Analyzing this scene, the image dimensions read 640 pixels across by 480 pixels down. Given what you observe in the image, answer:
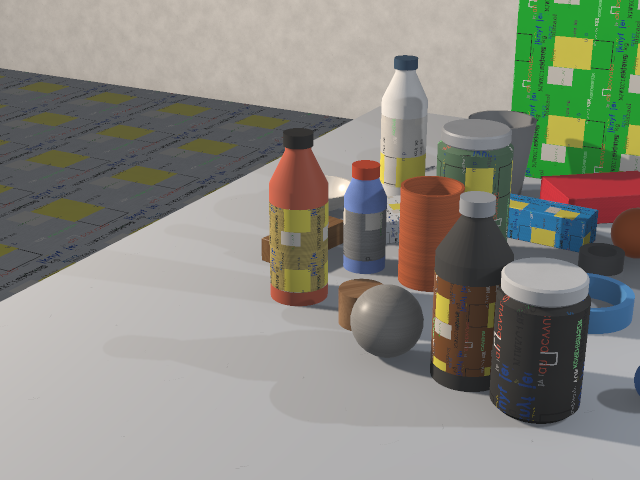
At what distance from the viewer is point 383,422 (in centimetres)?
87.4

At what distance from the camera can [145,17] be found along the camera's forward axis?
4340 millimetres

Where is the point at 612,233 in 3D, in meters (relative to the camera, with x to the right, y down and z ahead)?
(0.325, -0.007, 1.186)

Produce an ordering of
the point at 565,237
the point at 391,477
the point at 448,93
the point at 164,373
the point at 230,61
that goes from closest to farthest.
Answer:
the point at 391,477
the point at 164,373
the point at 565,237
the point at 448,93
the point at 230,61

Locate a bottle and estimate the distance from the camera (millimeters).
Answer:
[365,220], 1129 millimeters

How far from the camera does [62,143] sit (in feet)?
12.27

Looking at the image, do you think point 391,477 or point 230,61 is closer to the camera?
point 391,477

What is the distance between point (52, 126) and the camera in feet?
12.92

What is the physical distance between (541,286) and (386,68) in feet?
10.30

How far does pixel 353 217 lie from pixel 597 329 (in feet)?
0.91

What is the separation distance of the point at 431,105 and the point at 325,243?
2.87 meters

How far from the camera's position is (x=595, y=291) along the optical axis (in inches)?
43.01

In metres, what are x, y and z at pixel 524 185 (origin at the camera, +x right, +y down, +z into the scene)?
(0.273, -0.073, 1.425)

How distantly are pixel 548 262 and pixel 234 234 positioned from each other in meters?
0.48

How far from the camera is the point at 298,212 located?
3.411 ft

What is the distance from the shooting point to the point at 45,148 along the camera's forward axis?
368.3 centimetres

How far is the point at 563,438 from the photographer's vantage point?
2.798 feet

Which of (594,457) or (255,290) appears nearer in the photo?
(594,457)
